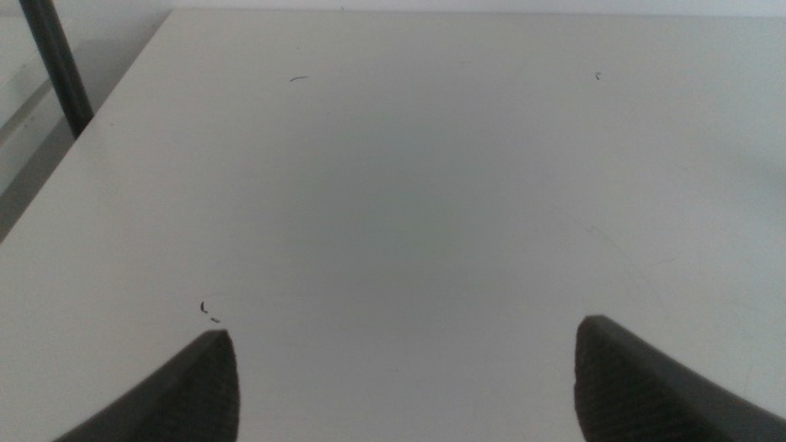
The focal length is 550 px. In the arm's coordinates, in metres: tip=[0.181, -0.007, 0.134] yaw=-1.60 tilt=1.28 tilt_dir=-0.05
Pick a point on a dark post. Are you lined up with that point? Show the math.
Dark post: pixel (55, 66)
Going straight down, the gripper lands: below the image
Gap right in the image: about -0.233 m
Gap up in the image: about 0.303 m
Image right, in the arm's axes = (cos(yaw), sin(yaw)) = (cos(-1.60), sin(-1.60)) = (-0.029, -1.000)
Image up, in the arm's axes = (-sin(yaw), cos(yaw)) = (1.000, -0.029)
Move = gap right * image right + gap up * image up = -0.233 * (-0.029, -1.000) + 0.303 * (1.000, -0.029) = (0.310, 0.224) m
New position = tip + move = (0.181, -0.007) + (0.310, 0.224) = (0.491, 0.217) m
Distance to move = sqrt(0.310^2 + 0.224^2) = 0.382 m
Lined up (within 0.02 m)? 0.382 >= 0.02, so no
